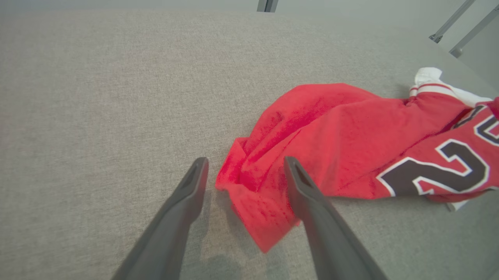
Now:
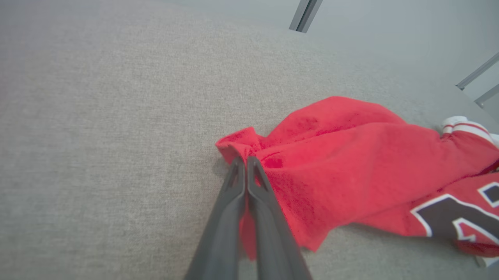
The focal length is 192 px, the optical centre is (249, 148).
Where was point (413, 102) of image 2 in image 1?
[384, 68]
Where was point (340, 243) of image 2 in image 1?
hidden
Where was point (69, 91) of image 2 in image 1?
[57, 126]
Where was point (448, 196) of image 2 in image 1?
[408, 158]
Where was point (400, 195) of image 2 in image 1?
[365, 165]
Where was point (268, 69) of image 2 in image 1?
[238, 64]
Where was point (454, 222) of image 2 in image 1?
[414, 181]
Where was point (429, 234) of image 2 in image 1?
[392, 194]
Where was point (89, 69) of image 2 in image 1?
[68, 100]
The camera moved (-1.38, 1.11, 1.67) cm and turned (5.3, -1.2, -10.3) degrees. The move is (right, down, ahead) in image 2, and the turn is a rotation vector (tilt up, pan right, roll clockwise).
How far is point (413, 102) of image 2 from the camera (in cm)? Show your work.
In image 1: (384, 68)
Lens distortion: too large to triangulate
Estimated depth ~ 28.7 cm
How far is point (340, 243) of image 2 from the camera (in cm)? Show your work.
In image 1: hidden, so can't triangulate
Estimated depth ~ 13.1 cm
